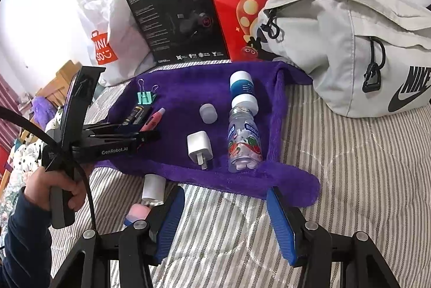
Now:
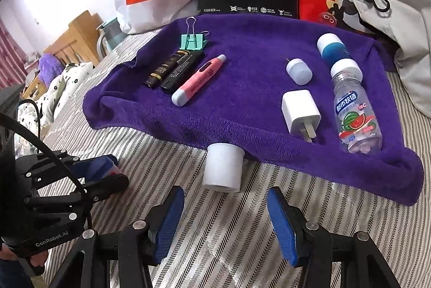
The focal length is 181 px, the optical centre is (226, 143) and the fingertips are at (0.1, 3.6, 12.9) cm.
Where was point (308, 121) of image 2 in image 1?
[199, 153]
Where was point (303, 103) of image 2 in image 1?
[196, 142]
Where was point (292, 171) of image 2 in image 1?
[196, 187]
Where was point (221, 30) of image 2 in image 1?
[167, 83]
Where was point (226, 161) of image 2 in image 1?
[153, 184]
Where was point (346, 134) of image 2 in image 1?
[228, 158]
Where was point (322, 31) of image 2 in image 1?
[234, 71]
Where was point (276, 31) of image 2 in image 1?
[206, 76]
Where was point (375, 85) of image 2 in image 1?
[274, 108]
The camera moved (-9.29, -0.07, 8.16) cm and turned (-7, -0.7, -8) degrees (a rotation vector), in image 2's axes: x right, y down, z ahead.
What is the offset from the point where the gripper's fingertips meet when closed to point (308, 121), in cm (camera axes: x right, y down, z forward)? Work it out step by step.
In image 1: (199, 153)
Lens distortion: small
With the camera's turn undone = (199, 153) rotated by (7, 0.7, 8) degrees = (202, 127)
Parallax in x = 202 − 308 = -106 px
Pixels from centre = 202 − 226 = -24 px
Depth = (focal length × move right − pixels from centre × move ahead) / parallax = (181 × (-9.29) − (-24) × 8.16) / (-106) = (-1681.49 − (-195.84)) / (-106) = -1485.65 / (-106) = 14.0 cm
Right of the camera ≈ 6.9 cm
Down from the camera ≈ -1.8 cm
Offset = (right, down, depth) − fingertips = (6.9, -1.8, 14.0) − (0.1, 3.6, 12.9) = (6.8, -5.4, 1.1) cm
Is that point where the fingertips would close? no
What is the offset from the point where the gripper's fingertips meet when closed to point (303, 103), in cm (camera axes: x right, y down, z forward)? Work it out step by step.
In image 1: (196, 142)
Lens distortion: small
With the camera's turn undone = (196, 142) rotated by (7, 0.7, 8) degrees = (200, 116)
Parallax in x = 200 − 303 = -103 px
Pixels from centre = 200 − 226 = -26 px
Depth = (focal length × move right − pixels from centre × move ahead) / parallax = (181 × (-9.29) − (-26) × 8.16) / (-103) = (-1681.49 − (-212.16)) / (-103) = -1469.33 / (-103) = 14.3 cm
Right of the camera ≈ 6.6 cm
Down from the camera ≈ -3.4 cm
Offset = (right, down, depth) − fingertips = (6.6, -3.4, 14.3) − (0.1, 3.6, 12.9) = (6.5, -7.0, 1.4) cm
Is that point where the fingertips would close? no
